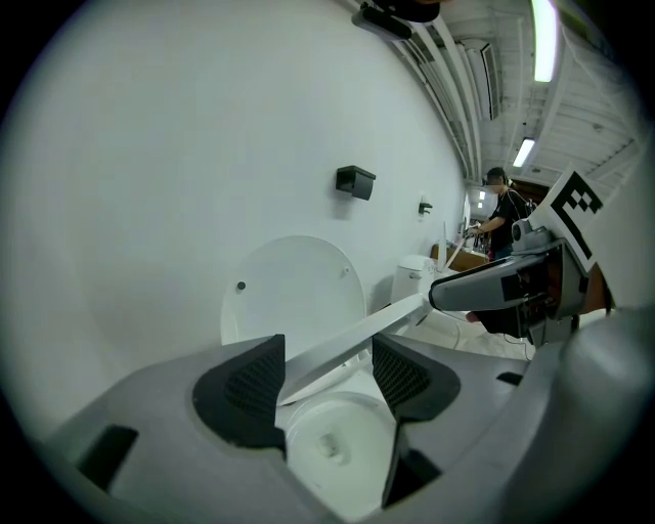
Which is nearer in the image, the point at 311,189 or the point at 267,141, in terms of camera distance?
the point at 267,141

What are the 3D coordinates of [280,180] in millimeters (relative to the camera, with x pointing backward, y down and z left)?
(-513, -289, 167)

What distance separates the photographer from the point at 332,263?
371 mm

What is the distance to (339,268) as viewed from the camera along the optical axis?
38.1 centimetres

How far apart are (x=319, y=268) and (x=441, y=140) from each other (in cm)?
250.1

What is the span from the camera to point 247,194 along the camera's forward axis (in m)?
0.456

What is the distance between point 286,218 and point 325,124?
0.456 metres

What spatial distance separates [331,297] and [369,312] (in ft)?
3.196

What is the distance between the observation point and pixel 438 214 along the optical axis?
183.7 centimetres

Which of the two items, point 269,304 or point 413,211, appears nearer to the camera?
point 269,304

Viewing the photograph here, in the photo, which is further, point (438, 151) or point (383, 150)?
point (438, 151)

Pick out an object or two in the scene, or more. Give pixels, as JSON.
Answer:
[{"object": "bowl", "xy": [333, 450]}]

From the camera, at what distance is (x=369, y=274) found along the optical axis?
3.462ft

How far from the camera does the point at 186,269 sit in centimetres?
38.9

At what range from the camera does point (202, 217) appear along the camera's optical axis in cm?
38.6

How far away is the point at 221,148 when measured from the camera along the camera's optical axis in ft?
1.166

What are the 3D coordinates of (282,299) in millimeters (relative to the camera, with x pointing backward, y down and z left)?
(-315, 84, 93)

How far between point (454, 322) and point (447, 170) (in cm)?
235.6
